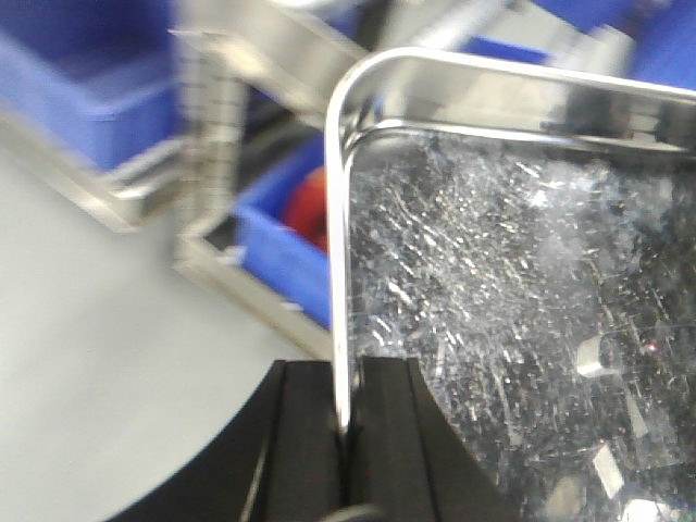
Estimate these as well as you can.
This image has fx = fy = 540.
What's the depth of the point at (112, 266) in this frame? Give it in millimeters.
Around 1034 millimeters.
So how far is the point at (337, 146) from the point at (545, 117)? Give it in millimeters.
I'd say 94 millimeters.
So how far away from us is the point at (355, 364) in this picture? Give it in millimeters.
That's 118 millimeters.
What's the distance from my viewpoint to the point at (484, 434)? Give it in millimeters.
Approximately 155 millimeters.
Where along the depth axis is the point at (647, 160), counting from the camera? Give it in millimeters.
The depth is 223 millimeters.
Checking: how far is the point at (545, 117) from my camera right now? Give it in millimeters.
Maybe 204 millimeters.
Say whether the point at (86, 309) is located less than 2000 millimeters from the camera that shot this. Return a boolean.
True
